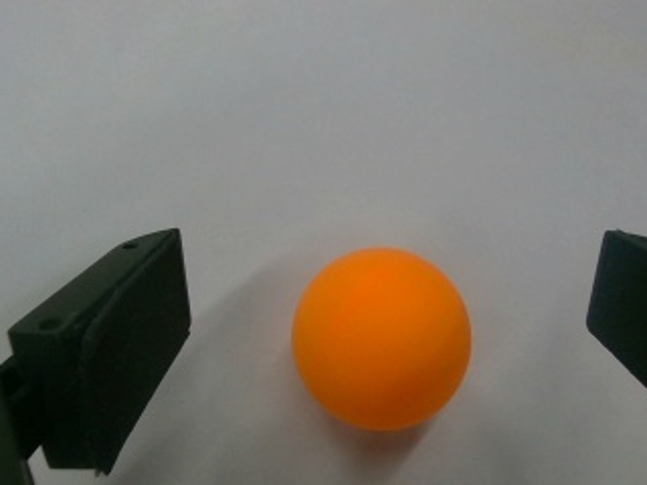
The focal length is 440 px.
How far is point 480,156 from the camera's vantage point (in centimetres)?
15.8

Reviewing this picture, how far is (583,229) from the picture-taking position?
147 mm

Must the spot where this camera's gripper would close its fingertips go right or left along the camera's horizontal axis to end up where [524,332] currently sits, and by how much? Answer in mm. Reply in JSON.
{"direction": "right", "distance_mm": 44}

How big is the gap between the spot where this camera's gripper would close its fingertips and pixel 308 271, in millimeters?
26

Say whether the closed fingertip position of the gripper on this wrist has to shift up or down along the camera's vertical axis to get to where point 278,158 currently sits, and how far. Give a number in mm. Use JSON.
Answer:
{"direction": "up", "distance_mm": 30}

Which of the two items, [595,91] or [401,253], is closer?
[401,253]

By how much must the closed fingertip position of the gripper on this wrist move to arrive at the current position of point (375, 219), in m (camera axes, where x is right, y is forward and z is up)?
(0.002, 0.028, 0.009)

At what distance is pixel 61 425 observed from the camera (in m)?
0.064

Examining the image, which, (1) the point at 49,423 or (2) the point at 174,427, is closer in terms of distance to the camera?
(1) the point at 49,423

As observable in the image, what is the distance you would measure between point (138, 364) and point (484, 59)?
0.180 meters

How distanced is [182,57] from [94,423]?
0.140 m

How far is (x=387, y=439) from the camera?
108 millimetres

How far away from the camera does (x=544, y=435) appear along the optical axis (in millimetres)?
112

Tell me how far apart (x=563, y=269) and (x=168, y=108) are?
14.2cm

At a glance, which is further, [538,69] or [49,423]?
[538,69]

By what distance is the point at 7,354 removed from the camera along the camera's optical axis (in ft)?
0.354

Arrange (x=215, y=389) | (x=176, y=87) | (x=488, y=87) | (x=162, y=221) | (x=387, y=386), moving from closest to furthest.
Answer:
(x=387, y=386)
(x=215, y=389)
(x=162, y=221)
(x=176, y=87)
(x=488, y=87)

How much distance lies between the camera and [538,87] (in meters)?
0.182

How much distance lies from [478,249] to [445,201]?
0.020 meters

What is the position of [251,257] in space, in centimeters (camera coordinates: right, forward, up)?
(-2.1, 12.8, -0.4)

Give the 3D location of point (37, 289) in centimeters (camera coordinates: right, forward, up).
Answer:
(-7.4, 11.7, -1.2)

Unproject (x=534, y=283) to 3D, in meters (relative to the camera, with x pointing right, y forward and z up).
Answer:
(0.066, 0.134, -0.013)

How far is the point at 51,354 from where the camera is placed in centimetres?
6.1

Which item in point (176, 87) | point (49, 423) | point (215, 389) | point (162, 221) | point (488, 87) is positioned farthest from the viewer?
point (488, 87)

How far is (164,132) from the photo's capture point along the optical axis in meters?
0.147

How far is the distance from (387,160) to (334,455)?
0.095 metres

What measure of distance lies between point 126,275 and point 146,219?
0.059 metres
